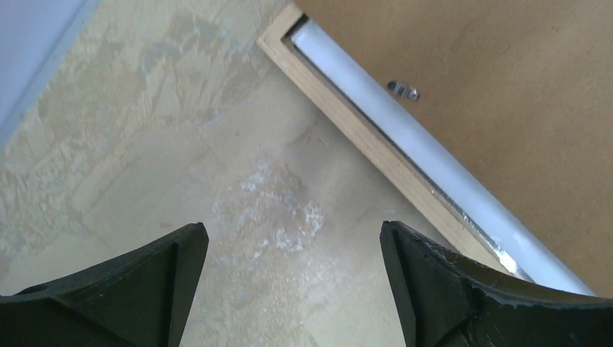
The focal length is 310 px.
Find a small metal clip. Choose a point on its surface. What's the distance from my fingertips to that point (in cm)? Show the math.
Where the fingertips would meet: pixel (294, 229), depth: about 14.8 cm
Small metal clip: pixel (403, 90), depth: about 22.5 cm
Forward = object depth - fingertip depth = 22.5 - 14.8 = 7.7 cm
Right of the fingertips: about 7.5 cm
Down from the fingertips: about -8.8 cm
Total distance = sqrt(forward^2 + right^2 + down^2) = sqrt(7.7^2 + 7.5^2 + (-8.8)^2) = 13.9 cm
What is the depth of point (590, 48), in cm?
20.0
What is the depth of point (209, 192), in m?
0.265
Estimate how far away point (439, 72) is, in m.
0.220
